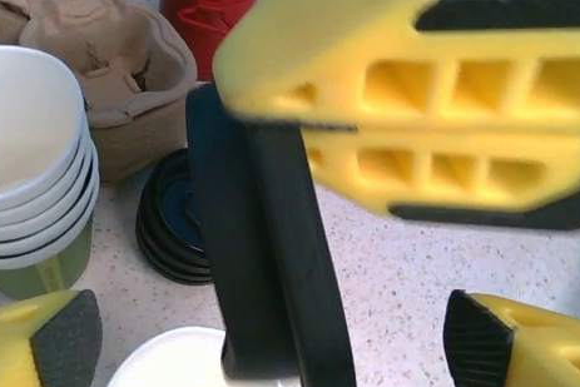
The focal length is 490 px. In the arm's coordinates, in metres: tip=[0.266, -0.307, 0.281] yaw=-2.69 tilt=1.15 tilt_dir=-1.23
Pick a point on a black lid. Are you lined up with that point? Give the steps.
Black lid: at (266, 263)
Spot straight below the gripper: (272, 317)
Gap right in the picture ≈ -0.005 m
Gap up in the picture ≈ 0.004 m
Picture right, in the arm's axes = (cos(yaw), sin(yaw)) = (cos(-2.69), sin(-2.69)) = (-0.900, -0.436)
Picture up, in the arm's axes = (-sin(yaw), cos(yaw)) = (0.436, -0.900)
Move = gap right * picture right + gap up * picture up = -0.005 * (-0.900, -0.436) + 0.004 * (0.436, -0.900) = (0.006, -0.001) m
New position = tip + move = (0.266, -0.307) + (0.006, -0.001) = (0.272, -0.308) m
Length of the move = sqrt(0.006^2 + (-0.001)^2) = 0.006 m
Lined up (within 0.02 m)? 0.006 < 0.02, so yes
